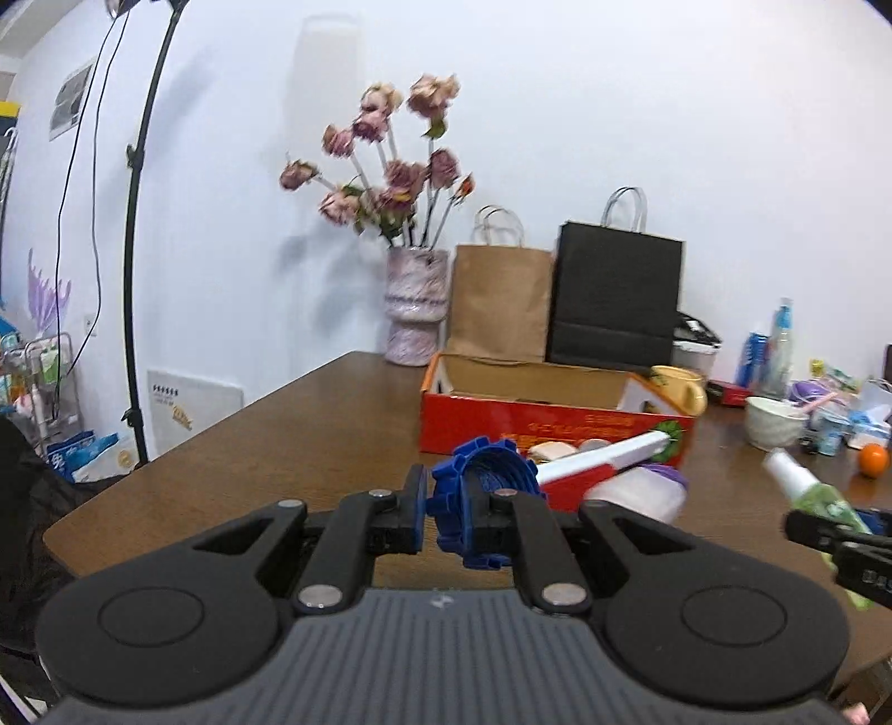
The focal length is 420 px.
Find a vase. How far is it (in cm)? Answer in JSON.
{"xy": [416, 298], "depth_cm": 80.6}
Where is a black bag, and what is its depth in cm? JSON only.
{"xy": [614, 290], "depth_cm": 74.9}
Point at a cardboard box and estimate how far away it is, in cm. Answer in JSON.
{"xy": [503, 404], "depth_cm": 44.0}
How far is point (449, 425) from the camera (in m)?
0.451
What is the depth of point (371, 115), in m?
0.617
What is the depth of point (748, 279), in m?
0.780
